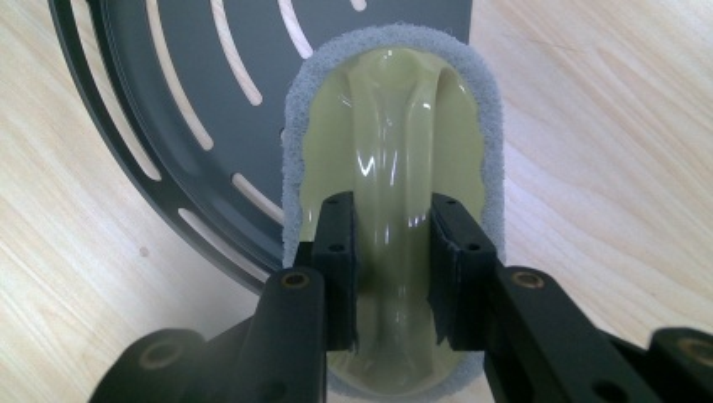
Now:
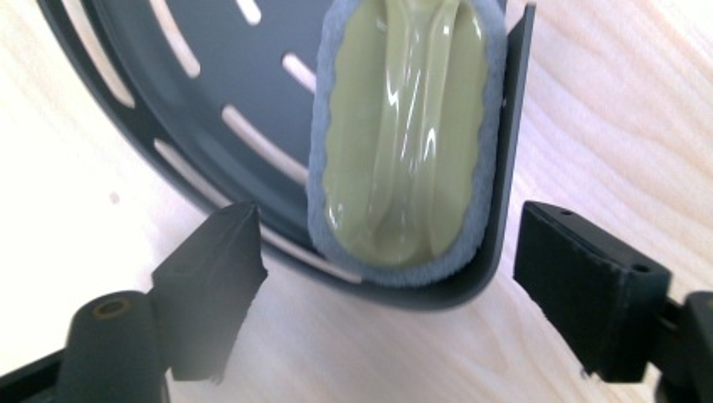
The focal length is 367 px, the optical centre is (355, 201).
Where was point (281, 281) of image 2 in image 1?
hidden
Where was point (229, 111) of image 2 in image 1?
[238, 178]
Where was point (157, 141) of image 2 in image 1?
[181, 210]
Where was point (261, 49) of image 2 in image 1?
[263, 126]
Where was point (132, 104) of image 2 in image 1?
[158, 177]
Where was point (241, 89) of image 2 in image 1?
[247, 160]
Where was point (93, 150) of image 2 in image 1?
[125, 212]
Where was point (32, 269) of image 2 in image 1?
[77, 313]
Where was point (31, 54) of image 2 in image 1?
[73, 134]
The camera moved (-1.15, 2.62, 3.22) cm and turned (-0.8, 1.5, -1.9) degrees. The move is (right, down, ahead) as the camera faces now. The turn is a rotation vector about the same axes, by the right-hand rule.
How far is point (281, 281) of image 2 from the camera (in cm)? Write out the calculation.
Same point in image 1: hidden, so can't triangulate
Depth ~ 19.1 cm
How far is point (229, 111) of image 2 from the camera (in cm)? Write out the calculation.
Same point in image 1: (238, 178)
Lens distortion: small
Corrected for the turn = (238, 178) rotated by (0.8, -1.5, 1.9) degrees = (228, 169)
Parallax in y = 169 - 111 = 58 px
Pixels from centre = 169 - 201 = -32 px
Depth = (focal length * move down - pixels from centre * move ahead) / parallax = (367 * 2.62 - (-32) * 3.22) / 58 = (961.54 - (-103.04)) / 58 = 1064.58 / 58 = 18.4 cm
